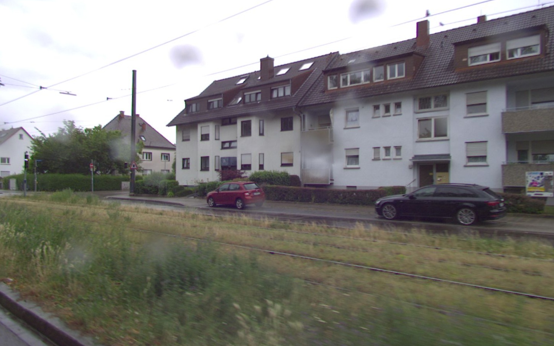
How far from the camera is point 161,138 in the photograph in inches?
2706

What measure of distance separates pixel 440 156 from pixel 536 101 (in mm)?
5563

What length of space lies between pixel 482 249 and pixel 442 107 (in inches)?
645

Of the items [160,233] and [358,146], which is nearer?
[160,233]

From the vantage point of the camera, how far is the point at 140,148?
55.7 meters

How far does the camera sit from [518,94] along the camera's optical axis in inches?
871

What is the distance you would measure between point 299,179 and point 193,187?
1366 cm

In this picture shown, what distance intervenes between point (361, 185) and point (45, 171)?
4466 cm

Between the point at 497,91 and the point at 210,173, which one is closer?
the point at 497,91

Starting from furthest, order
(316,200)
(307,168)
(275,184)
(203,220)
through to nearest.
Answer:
(307,168) > (275,184) > (316,200) > (203,220)

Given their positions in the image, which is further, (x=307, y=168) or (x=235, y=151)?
(x=235, y=151)

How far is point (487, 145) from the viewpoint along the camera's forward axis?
21.9 meters

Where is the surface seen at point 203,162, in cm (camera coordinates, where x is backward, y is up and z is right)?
(-3580, 94, -692)

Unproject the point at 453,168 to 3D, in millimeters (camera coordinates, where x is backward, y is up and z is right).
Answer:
(-22836, 252, 10269)

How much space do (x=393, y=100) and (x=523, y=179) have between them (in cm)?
857

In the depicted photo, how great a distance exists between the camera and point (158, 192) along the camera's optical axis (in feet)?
108

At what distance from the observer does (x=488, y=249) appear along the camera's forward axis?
8.77 metres

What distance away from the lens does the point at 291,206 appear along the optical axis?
23879 millimetres

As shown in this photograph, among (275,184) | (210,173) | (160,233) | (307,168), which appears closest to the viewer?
(160,233)

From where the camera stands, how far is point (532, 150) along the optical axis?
853 inches

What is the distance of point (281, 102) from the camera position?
3050cm

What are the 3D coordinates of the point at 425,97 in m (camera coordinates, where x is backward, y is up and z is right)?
(-24.19, 4.55, 9.18)

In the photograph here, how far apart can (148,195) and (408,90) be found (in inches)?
900
